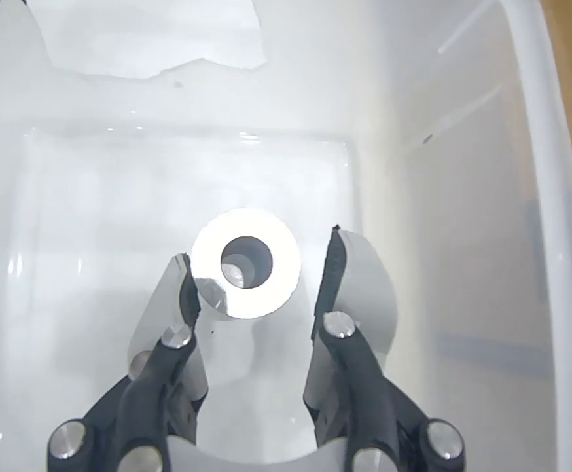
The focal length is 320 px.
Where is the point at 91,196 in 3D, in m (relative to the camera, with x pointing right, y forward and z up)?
(-0.096, 0.148, 0.019)

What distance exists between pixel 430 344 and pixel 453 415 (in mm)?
25

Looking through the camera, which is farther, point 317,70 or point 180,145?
point 180,145

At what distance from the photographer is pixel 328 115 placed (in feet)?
0.53

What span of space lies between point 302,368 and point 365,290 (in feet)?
0.25

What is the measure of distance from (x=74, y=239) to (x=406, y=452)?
156 mm

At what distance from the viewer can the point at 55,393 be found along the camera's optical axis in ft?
0.42

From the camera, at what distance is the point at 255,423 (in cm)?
14.5

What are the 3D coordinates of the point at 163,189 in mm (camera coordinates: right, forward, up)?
(-63, 157, 23)

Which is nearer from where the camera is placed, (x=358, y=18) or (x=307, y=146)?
(x=358, y=18)

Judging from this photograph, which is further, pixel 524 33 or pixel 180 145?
pixel 180 145

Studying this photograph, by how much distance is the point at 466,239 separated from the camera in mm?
106

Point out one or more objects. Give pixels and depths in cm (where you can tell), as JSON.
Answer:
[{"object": "metal sleeve", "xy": [284, 273], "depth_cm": 10.7}, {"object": "clear bin", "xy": [544, 183]}]

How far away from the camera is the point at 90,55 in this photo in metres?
0.11

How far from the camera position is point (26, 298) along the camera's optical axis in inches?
5.25

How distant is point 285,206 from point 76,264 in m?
0.10

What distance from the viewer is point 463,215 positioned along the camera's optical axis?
0.11 meters

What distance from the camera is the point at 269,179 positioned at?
0.17 metres
